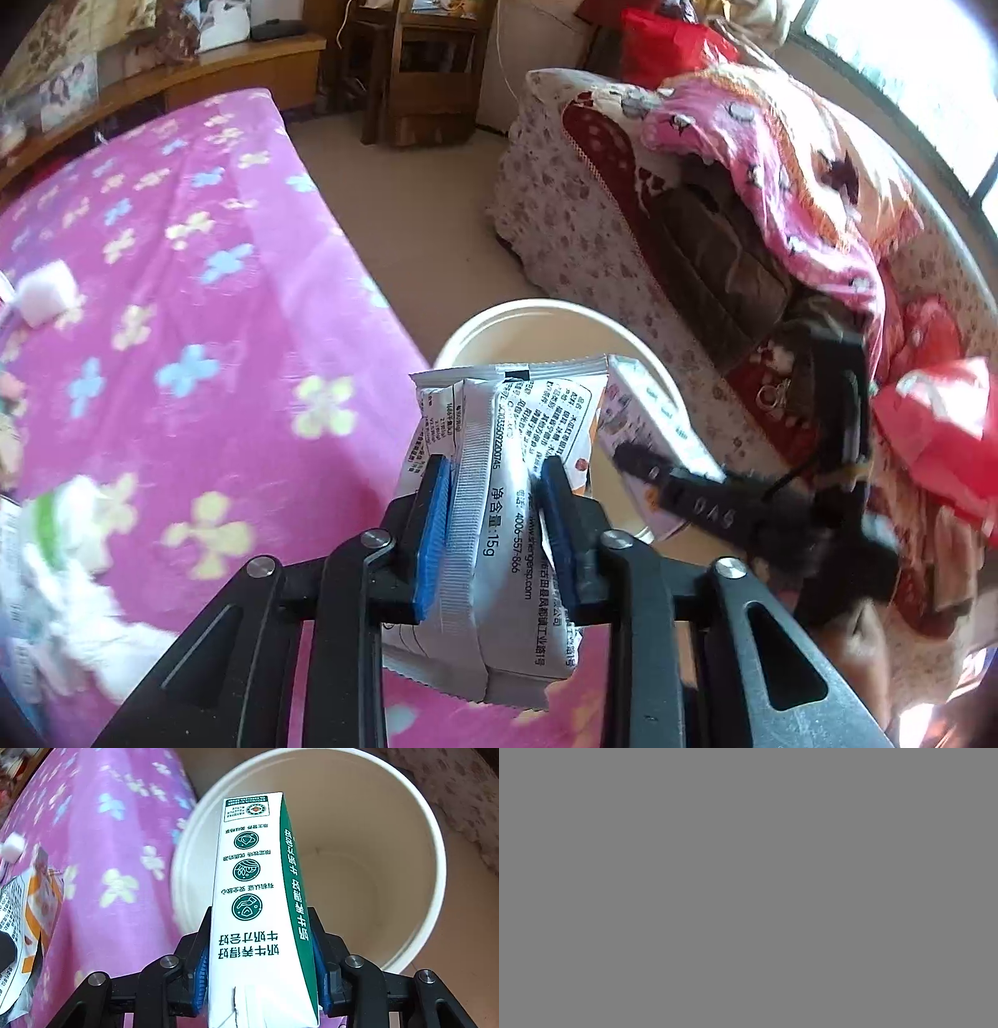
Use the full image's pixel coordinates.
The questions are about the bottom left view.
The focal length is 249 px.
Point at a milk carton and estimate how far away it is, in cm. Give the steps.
Location: (257, 908)
Edge pixels: (211, 918), (307, 910)
Size in the image = sqrt((307 - 211)^2 + (918 - 910)^2) = 96 px
Real size ≈ 3.7 cm
Depth = focal length * real size / size in the image = 249 * 3.7 / 96 = 9.6 cm
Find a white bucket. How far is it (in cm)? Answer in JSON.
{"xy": [396, 848], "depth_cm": 27.2}
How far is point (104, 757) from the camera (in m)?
0.28
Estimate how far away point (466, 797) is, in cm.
35.8
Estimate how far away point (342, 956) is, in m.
0.08
